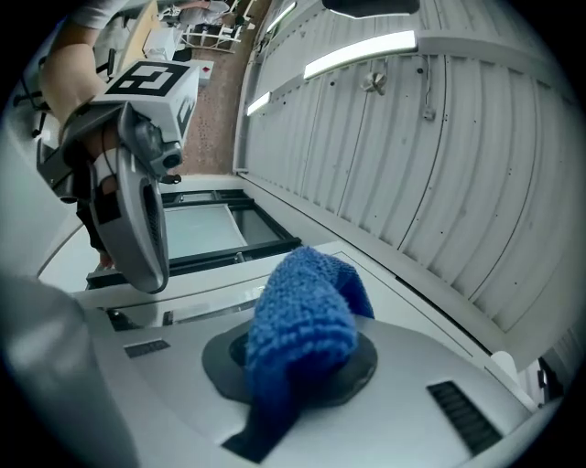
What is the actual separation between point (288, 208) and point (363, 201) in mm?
956

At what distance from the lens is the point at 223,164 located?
3715 mm

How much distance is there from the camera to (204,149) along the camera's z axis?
3188 mm

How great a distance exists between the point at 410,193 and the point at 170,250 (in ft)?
7.59

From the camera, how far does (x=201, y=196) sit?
280.9 centimetres

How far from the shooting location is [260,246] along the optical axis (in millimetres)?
1411

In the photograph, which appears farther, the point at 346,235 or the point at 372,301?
the point at 346,235

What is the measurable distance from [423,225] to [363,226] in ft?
1.81

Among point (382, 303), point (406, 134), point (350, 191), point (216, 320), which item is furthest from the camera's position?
point (350, 191)

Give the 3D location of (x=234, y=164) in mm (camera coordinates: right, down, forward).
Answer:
(-1828, -2121, 3774)

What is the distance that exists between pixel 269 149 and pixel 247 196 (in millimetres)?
1224

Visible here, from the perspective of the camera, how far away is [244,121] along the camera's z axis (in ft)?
10.59

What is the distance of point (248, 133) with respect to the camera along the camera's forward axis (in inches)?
138.91

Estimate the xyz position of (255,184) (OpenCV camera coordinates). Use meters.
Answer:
(-0.848, -1.076, 2.864)

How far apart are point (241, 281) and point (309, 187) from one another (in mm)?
1853

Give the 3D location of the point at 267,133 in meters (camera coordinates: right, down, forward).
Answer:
(-0.580, -2.144, 2.573)

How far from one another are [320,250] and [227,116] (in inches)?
189.47

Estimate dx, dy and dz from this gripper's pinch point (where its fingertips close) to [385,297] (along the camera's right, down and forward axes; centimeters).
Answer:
(12.7, 3.2, 4.8)

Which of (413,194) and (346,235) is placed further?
(346,235)

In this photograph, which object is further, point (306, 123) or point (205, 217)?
point (205, 217)

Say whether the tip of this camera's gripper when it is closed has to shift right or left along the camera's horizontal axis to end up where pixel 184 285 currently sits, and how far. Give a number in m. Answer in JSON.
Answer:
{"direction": "left", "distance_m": 0.109}

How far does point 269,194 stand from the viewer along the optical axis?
7.557ft

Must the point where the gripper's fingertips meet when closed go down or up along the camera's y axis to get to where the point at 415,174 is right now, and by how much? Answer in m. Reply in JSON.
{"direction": "up", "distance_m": 0.514}

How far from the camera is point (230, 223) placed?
1.90 meters

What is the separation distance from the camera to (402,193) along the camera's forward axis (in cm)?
94.0

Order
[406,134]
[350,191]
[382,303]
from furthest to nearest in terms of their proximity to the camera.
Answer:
1. [350,191]
2. [406,134]
3. [382,303]

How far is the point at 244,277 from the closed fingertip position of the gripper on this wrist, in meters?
0.07
